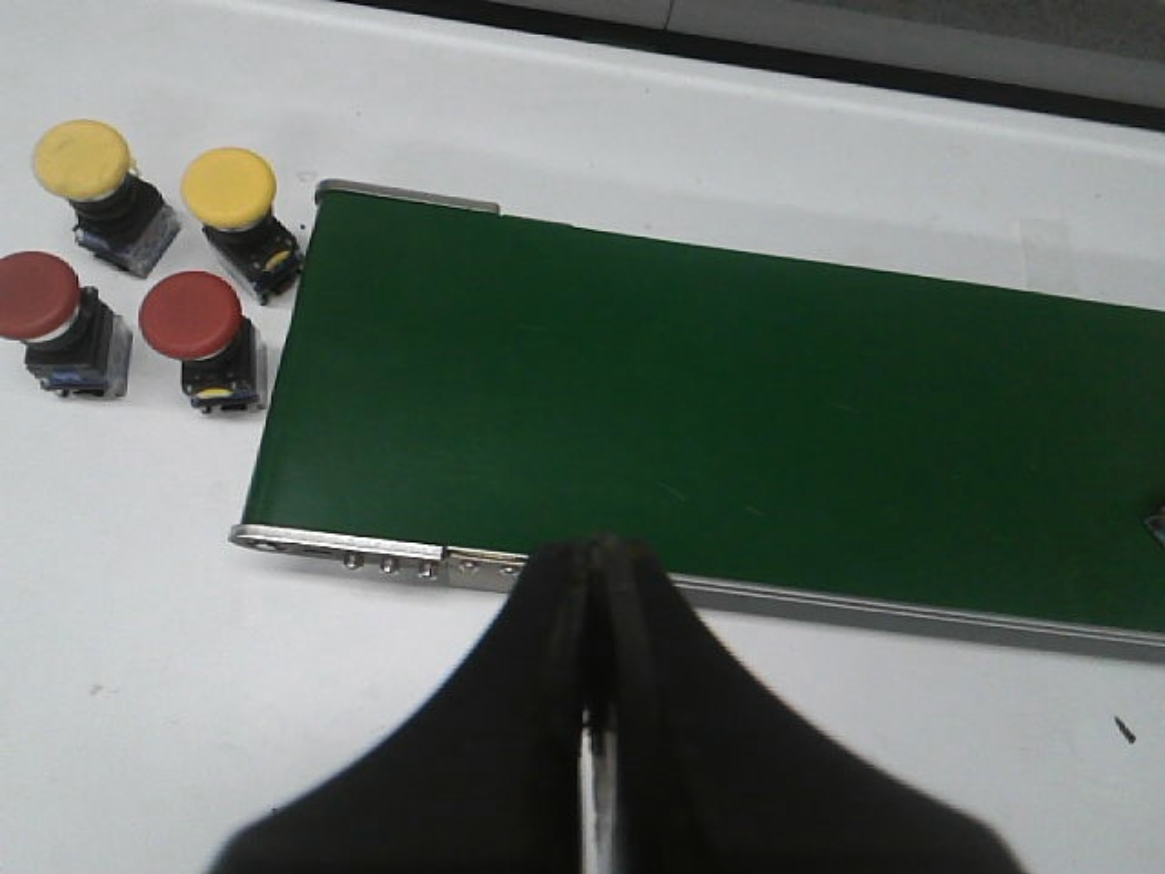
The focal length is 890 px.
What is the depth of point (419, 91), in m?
0.49
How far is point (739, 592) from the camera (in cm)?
35.1
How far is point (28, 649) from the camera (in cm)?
37.4
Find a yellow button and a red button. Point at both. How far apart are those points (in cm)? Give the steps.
Yellow button: at (228, 182), depth ≈ 37.7 cm
Red button: at (192, 314), depth ≈ 35.4 cm
Offset in the image plane ≈ 5.7 cm
Depth offset = 37.7 - 35.4 = 2.3 cm
Total distance = √(offset in the image plane² + depth offset²) = √(5.7² + 2.3²) = 6.1 cm
